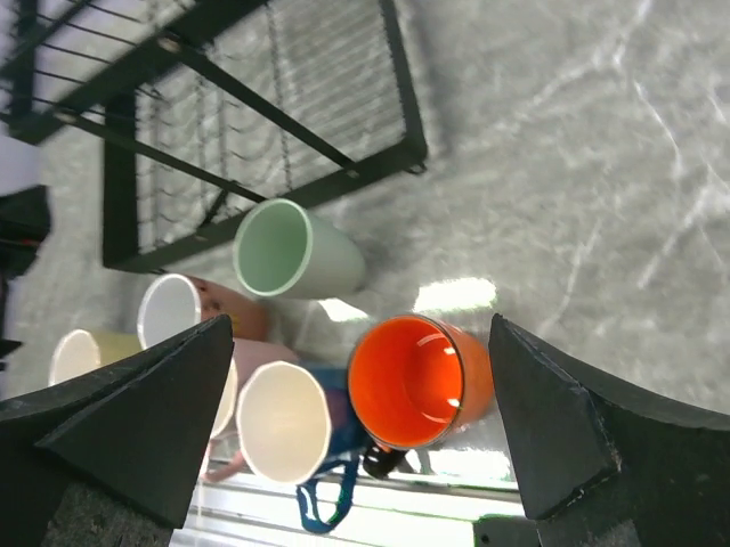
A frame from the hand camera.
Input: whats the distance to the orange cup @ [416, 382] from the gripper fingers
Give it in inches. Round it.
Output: 9
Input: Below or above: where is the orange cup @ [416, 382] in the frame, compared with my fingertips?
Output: below
